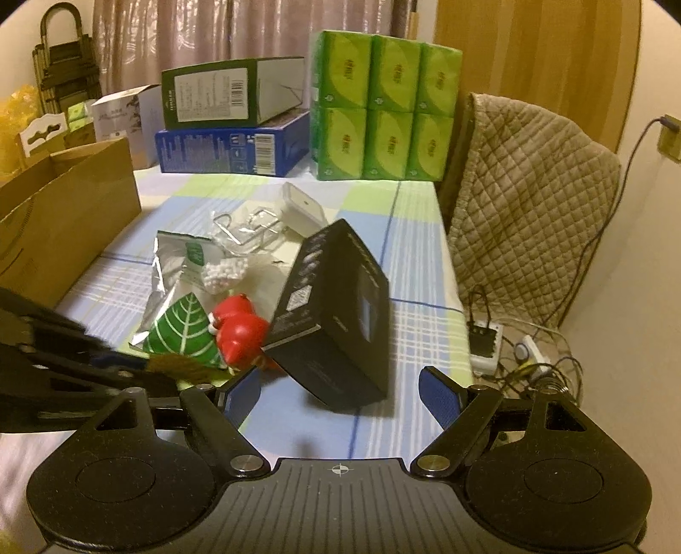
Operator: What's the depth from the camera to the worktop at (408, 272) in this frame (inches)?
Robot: The worktop at (408, 272) sits about 13.9 inches away.
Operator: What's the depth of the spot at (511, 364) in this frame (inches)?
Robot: The spot at (511, 364) sits about 25.3 inches away.
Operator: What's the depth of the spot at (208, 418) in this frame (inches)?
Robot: The spot at (208, 418) sits about 2.9 inches away.
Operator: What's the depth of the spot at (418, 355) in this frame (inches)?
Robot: The spot at (418, 355) sits about 10.5 inches away.
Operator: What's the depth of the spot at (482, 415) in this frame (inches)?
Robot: The spot at (482, 415) sits about 2.9 inches away.
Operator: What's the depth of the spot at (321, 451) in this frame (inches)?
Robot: The spot at (321, 451) sits about 7.8 inches away.
